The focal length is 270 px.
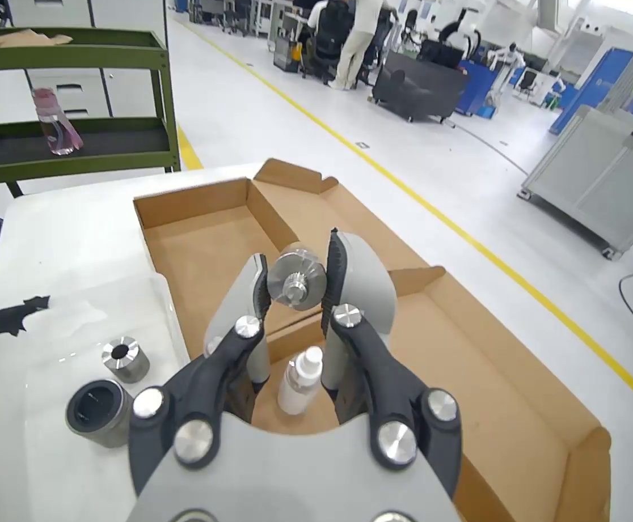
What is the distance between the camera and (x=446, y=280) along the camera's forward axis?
498mm

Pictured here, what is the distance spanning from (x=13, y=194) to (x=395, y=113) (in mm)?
3358

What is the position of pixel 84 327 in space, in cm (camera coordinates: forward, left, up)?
(30.8, 28.0, -8.0)

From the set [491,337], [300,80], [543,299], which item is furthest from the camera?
[300,80]

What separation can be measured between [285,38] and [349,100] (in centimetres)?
137.1

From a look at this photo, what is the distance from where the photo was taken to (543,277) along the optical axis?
1.535m

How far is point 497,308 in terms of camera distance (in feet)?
4.263

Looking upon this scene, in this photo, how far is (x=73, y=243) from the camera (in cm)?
42.9

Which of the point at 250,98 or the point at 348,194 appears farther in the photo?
the point at 250,98

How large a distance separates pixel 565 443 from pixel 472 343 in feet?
0.575

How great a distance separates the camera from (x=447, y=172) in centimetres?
223.9

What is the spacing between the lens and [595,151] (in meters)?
1.698

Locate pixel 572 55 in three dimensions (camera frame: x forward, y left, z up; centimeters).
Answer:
(343.5, -360.5, 287.6)

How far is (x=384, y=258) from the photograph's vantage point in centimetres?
55.2

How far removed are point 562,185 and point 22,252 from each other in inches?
109.82

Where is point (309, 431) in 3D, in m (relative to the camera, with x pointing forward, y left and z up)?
(0.317, 0.009, -0.201)

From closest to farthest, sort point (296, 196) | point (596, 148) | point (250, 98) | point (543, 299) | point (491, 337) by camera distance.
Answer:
point (491, 337) < point (296, 196) < point (543, 299) < point (596, 148) < point (250, 98)

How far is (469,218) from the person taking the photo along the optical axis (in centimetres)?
180.1

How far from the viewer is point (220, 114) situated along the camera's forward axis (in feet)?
7.195

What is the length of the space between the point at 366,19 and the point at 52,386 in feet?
12.992

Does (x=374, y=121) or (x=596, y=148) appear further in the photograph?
(x=374, y=121)

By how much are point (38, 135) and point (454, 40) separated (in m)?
3.468
